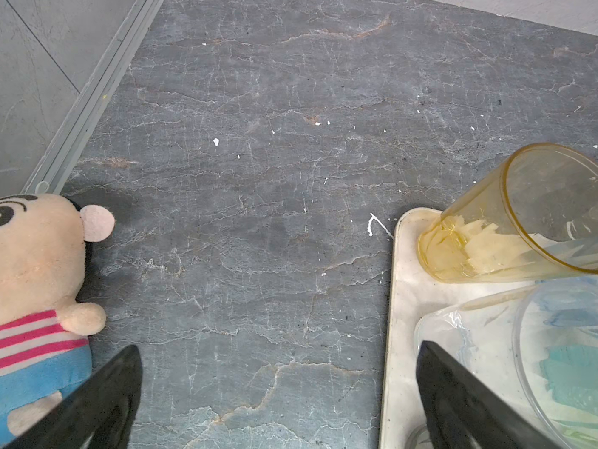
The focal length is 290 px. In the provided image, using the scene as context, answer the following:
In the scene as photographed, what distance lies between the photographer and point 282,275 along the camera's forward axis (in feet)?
0.976

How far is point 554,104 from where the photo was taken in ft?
1.339

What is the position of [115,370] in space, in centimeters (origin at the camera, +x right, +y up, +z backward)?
(-5.3, -3.9, -8.1)

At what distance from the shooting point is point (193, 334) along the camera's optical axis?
272 millimetres

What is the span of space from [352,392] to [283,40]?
0.413 metres

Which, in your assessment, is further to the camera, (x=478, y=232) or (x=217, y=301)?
(x=217, y=301)

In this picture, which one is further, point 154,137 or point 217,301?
point 154,137

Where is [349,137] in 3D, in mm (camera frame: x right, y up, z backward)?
(62, 103, -355)

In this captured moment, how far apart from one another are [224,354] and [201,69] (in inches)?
12.84

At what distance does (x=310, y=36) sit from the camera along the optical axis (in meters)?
0.398

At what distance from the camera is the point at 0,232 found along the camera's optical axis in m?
0.196

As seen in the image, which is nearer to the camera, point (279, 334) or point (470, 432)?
point (470, 432)

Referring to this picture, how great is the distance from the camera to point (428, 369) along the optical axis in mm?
96

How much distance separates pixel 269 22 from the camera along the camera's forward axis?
15.70 inches

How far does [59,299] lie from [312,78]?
0.355m

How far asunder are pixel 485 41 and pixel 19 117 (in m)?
0.641

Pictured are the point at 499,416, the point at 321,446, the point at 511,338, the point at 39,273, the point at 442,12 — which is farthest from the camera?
the point at 442,12

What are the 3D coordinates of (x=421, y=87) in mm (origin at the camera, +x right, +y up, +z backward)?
(167, 178, -392)

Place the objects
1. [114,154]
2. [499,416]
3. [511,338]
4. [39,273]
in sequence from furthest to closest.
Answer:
[114,154]
[39,273]
[511,338]
[499,416]

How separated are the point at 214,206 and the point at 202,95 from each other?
14.5 centimetres

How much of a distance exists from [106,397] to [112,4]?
53.2cm

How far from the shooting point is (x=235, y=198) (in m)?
0.316

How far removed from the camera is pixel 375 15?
424mm
